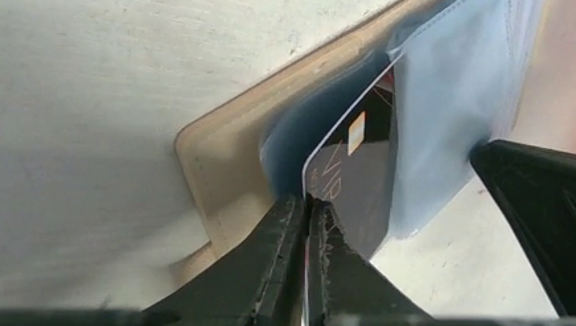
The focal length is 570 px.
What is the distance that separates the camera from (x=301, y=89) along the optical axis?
154 millimetres

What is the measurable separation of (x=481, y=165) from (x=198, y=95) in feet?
0.42

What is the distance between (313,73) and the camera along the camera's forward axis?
0.15 m

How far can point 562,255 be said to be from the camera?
203 millimetres

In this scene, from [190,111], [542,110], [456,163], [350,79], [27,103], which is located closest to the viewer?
[27,103]

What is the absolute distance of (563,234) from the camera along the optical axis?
20.2cm

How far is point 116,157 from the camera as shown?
12.8cm

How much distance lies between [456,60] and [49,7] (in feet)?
0.41

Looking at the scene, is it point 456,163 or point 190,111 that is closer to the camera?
point 190,111

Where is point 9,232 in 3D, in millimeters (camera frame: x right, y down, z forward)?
(-56, 14, 120)

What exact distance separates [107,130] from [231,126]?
0.03 m

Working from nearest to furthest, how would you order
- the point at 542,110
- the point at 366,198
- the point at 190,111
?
the point at 190,111 → the point at 366,198 → the point at 542,110

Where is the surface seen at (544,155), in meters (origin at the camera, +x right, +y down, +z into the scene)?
(0.095, -0.003, 0.205)

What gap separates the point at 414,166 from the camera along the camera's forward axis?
0.20 meters

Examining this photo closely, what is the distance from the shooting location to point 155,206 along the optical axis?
14.3 cm

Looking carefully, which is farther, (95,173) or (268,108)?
(268,108)

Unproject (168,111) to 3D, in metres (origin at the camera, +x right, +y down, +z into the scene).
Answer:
(-0.027, -0.012, 0.131)

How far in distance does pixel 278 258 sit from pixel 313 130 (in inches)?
2.58

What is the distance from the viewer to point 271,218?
0.13m

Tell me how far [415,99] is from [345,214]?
42 millimetres

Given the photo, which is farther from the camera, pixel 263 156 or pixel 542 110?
pixel 542 110

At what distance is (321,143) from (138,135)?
0.156 ft

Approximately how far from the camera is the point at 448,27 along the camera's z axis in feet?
0.56
